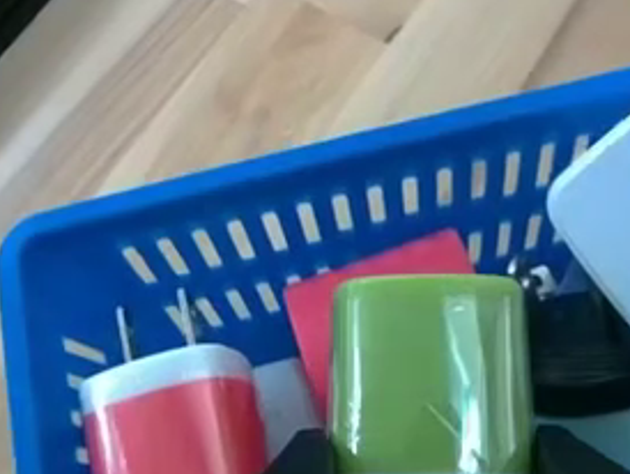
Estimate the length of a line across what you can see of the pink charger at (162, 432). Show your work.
Actual size ≈ 2.7 cm
Edge pixels: (88, 445), (258, 416)
Apparent size = √((258 - 88)² + (445 - 416)²) = 172 px
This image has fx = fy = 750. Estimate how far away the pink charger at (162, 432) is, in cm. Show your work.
Depth = focal length · actual size / apparent size = 750 · 2.7 / 172 = 11.8 cm
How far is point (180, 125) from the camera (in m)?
0.200
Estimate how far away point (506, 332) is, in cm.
9.9
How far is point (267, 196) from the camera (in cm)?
13.2
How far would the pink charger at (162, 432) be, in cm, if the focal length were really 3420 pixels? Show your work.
Depth = focal length · actual size / apparent size = 3420 · 2.7 / 172 = 53.7 cm
